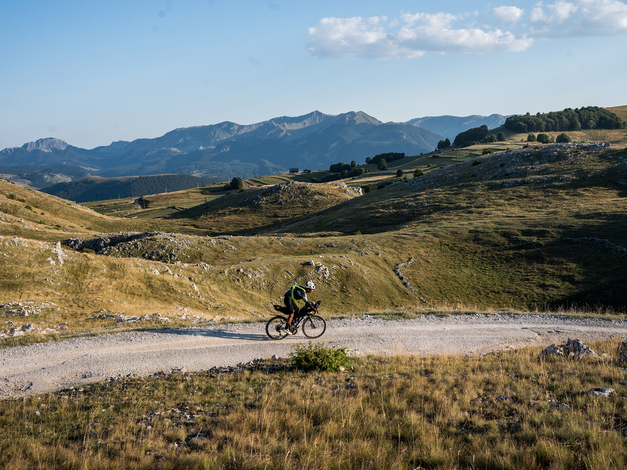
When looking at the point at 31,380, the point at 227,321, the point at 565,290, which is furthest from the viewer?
the point at 565,290

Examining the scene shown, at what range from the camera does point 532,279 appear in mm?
46863

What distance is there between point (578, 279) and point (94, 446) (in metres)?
51.4

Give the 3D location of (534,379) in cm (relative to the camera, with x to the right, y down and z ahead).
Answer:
(805, 528, 1365)

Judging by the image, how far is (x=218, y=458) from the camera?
841cm

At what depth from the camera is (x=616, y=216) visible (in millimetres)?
55885

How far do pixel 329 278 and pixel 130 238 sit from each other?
2941 cm

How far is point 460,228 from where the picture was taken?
61.1 m

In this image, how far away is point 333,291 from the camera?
146 ft

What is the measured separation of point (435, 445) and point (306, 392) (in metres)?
4.79

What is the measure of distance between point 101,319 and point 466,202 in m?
70.7

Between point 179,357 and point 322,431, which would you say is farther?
point 179,357

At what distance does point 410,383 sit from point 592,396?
17.7ft

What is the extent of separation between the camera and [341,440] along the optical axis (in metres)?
9.22

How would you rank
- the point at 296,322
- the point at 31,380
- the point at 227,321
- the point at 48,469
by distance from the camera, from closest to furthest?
the point at 48,469 < the point at 31,380 < the point at 296,322 < the point at 227,321

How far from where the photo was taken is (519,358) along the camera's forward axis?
642 inches

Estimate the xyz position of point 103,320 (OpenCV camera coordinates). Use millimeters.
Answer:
(-15354, 6277, 26888)

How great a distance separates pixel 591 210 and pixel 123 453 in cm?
7176

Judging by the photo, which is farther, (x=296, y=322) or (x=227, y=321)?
(x=227, y=321)

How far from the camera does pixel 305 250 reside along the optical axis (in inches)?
2263

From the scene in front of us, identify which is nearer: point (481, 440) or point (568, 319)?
point (481, 440)

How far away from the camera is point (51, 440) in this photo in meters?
9.54

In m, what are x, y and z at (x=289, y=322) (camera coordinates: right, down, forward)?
(-1.26, 4.59, 19.39)
